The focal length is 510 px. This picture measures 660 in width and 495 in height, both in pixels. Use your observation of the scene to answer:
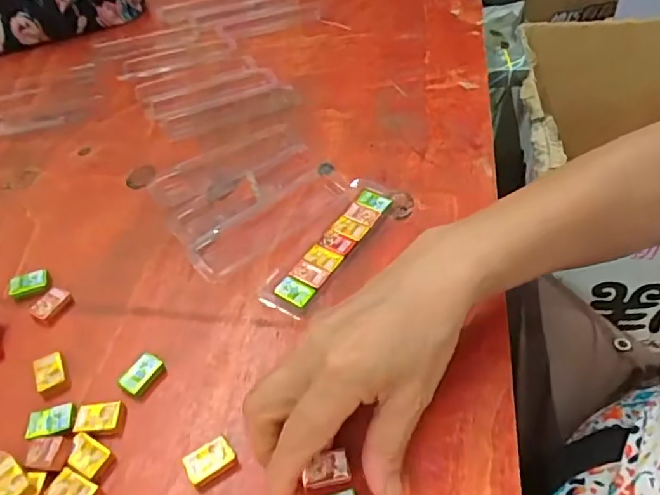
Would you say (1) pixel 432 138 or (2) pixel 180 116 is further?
(2) pixel 180 116

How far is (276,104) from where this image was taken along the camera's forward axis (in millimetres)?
505

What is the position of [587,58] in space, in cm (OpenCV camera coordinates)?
(35.2, -25.7, 69.1)

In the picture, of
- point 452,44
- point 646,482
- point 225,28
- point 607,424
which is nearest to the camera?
point 646,482

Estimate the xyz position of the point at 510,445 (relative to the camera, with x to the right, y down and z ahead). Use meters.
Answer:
(0.099, 0.109, 0.278)

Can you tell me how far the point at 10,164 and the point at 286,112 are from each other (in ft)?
0.88

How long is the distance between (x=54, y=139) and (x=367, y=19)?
14.99 inches

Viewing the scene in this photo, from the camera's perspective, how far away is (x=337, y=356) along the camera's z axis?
0.767 feet

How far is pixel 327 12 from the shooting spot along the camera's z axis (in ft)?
2.08

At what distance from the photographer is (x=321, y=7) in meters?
0.64

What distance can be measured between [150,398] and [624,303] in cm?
48.0

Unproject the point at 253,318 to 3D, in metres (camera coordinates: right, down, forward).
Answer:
(-0.052, 0.049, 0.345)

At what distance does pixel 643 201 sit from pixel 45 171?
48.1cm

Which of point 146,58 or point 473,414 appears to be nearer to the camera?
point 473,414

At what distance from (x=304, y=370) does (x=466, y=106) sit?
1.123 ft

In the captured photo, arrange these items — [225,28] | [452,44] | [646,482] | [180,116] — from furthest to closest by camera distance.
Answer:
[225,28] > [452,44] > [180,116] > [646,482]

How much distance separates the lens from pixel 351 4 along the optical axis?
0.64m

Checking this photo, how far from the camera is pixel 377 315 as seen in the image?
24.4 centimetres

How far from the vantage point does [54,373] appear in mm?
317

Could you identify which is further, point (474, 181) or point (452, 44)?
point (452, 44)

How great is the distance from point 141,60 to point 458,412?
1.685 feet

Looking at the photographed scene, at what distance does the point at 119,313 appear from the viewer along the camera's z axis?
355 millimetres

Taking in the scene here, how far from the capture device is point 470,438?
281 mm
